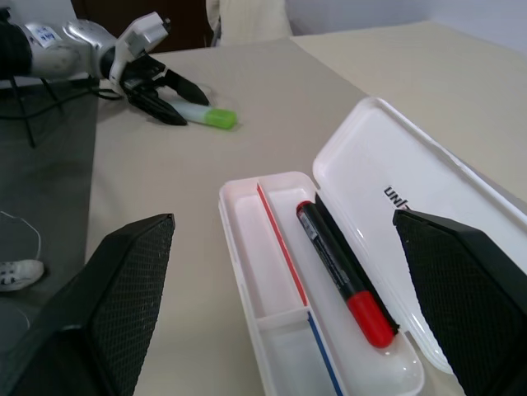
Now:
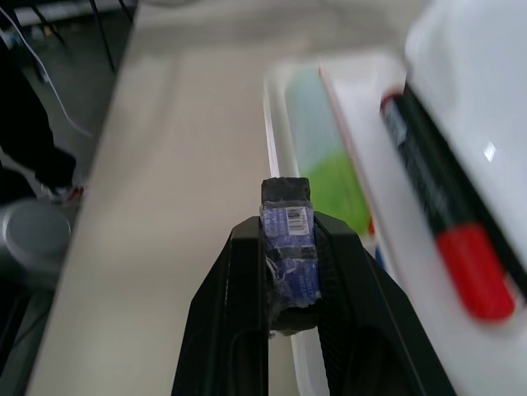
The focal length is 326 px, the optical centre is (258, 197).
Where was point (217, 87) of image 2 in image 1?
[183, 192]
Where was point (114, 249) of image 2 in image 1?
hidden
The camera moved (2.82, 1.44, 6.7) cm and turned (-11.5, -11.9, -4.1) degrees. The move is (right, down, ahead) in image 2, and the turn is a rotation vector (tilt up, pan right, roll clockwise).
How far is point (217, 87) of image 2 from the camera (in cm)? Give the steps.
Same point in image 1: (183, 192)
Lens distortion: small
Without the rotation = (183, 192) rotated by (11.5, 11.9, 4.1) degrees = (254, 123)
Shift in x = 254 - 217 = 37 px
Pixels from centre = 254 - 258 = -4 px
Depth = (focal length · move right - pixels from centre · move ahead) / shift = (326 · 2.82 - (-4) · 6.7) / 37 = (919.32 - (-26.8)) / 37 = 946.12 / 37 = 25.6 cm
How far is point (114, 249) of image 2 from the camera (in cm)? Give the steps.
Same point in image 1: hidden, so can't triangulate
Estimated depth ≈ 17.8 cm
